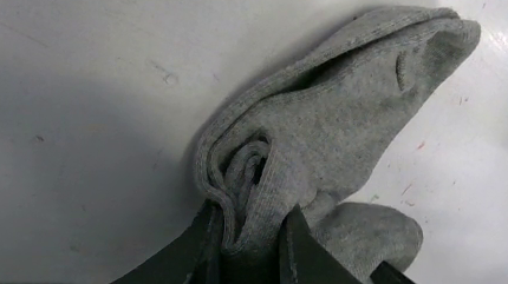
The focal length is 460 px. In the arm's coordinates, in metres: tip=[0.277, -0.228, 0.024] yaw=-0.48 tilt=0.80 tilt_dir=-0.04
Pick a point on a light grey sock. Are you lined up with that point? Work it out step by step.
Light grey sock: at (303, 139)
Spot straight below the gripper: (225, 186)
Gap right in the image ≈ 0.025 m
Gap up in the image ≈ 0.014 m
Image right, in the arm's axes = (cos(yaw), sin(yaw)) = (cos(-0.48), sin(-0.48)) = (0.887, -0.462)
Image up, in the arm's axes = (-sin(yaw), cos(yaw)) = (0.462, 0.887)
Move = gap right × image right + gap up × image up = 0.025 × (0.887, -0.462) + 0.014 × (0.462, 0.887) = (0.029, 0.001) m
Goal = tip + move = (0.277, -0.228) + (0.029, 0.001) = (0.306, -0.227) m
Distance to move = √(0.029² + 0.001²) = 0.029 m
Lined up (within 0.02 m)? 0.029 ≥ 0.02, so no
